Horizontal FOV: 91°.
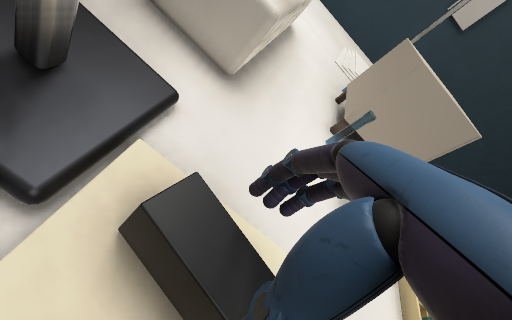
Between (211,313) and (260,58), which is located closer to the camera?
(211,313)

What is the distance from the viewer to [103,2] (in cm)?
34.1

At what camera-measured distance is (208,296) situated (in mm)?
163

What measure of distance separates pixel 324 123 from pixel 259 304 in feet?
1.878

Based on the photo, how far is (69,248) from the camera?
174 mm

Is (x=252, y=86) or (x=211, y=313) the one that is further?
(x=252, y=86)

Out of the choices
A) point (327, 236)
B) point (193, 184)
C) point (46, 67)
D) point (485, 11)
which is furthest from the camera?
point (485, 11)

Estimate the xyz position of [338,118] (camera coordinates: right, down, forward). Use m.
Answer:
(0.232, -0.117, 0.707)

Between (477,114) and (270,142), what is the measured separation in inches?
101.73

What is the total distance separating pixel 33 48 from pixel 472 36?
8.500ft

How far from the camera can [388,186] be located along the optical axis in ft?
0.281

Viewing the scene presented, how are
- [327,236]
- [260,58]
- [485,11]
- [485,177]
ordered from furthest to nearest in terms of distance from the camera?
1. [485,177]
2. [485,11]
3. [260,58]
4. [327,236]

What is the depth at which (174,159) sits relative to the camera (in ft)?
0.955

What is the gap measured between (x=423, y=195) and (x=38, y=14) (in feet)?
0.858

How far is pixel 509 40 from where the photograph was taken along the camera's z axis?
1827 mm

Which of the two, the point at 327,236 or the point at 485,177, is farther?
the point at 485,177

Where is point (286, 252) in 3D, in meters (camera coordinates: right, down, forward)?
(0.036, 0.111, 0.301)

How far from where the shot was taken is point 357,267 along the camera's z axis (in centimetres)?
7.7

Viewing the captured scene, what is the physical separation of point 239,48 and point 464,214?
39.5 centimetres

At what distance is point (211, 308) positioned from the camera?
0.544 ft

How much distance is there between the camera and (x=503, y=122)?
7.026 feet

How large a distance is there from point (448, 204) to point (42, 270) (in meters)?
0.216

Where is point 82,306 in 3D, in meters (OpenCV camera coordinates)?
(-0.113, 0.095, 0.163)
